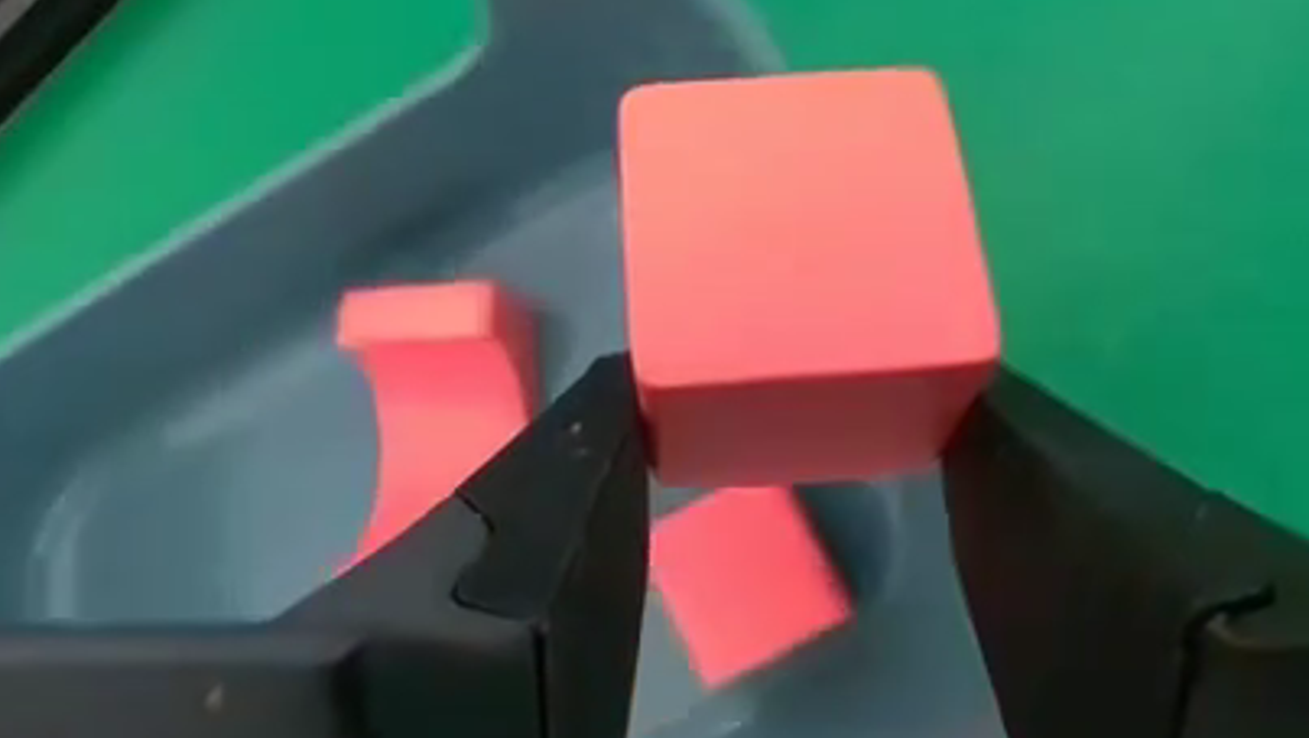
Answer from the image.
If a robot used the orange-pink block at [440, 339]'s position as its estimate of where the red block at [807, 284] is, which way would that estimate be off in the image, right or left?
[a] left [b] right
a
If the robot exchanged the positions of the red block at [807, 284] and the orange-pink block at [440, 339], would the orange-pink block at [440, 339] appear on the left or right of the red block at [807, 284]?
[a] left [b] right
b
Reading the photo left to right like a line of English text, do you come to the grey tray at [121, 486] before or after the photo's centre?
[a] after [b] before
b
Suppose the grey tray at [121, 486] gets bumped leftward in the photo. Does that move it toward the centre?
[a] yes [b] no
b
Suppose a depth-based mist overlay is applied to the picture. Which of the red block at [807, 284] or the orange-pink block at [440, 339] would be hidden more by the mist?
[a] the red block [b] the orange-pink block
b
